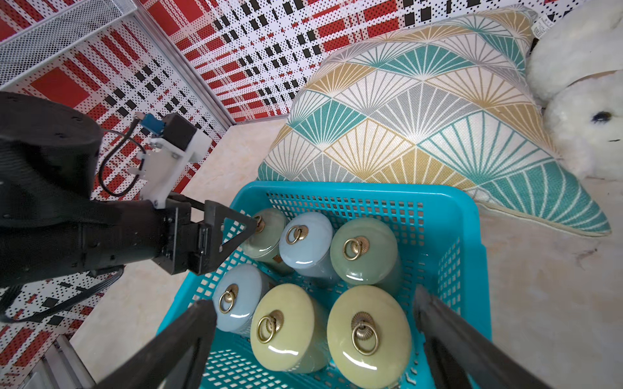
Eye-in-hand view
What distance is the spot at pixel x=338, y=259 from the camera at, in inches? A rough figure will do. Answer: 10 in
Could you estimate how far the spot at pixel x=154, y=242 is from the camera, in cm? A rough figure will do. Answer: 22 cm
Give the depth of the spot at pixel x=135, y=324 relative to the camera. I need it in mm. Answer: 454 mm
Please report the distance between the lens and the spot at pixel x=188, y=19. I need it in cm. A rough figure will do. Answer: 60 cm
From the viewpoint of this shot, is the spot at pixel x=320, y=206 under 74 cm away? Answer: yep
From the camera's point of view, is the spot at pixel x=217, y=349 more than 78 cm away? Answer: nope
